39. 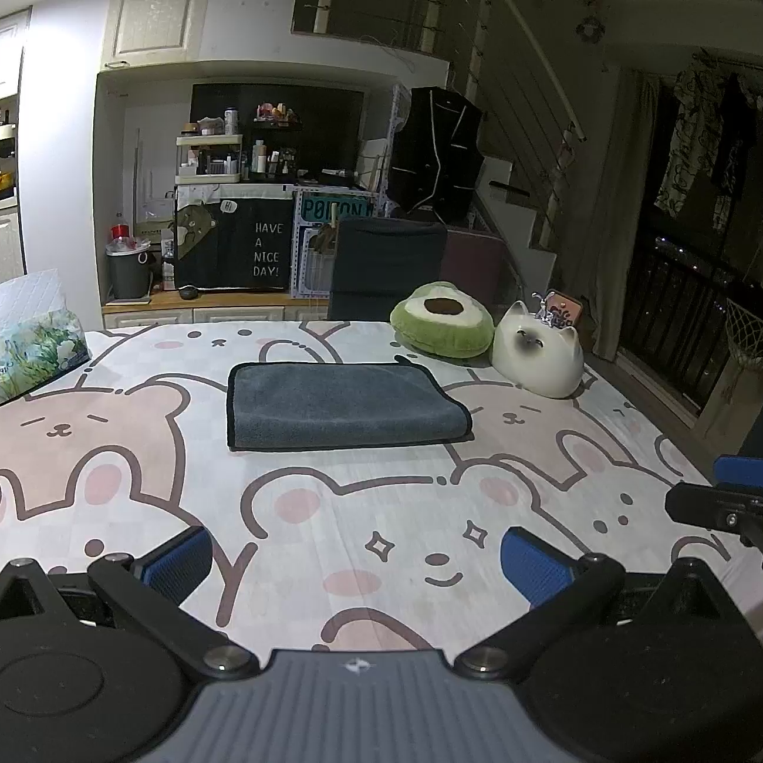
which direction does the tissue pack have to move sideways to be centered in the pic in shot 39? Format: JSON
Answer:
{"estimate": "right"}
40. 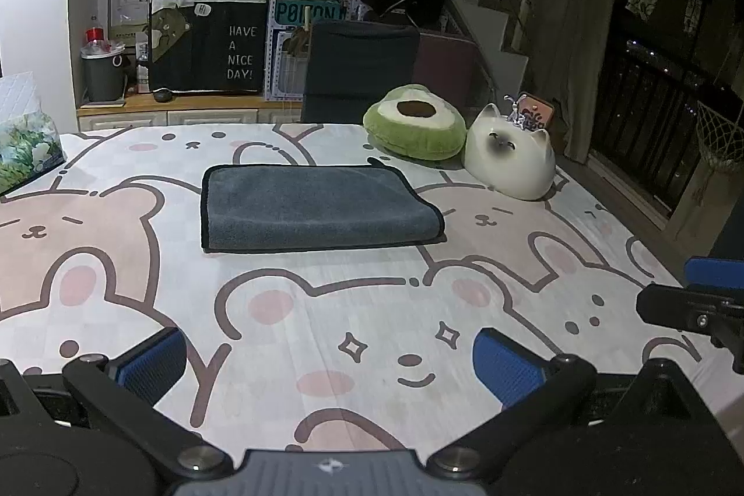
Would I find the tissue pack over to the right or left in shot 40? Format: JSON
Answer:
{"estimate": "left"}
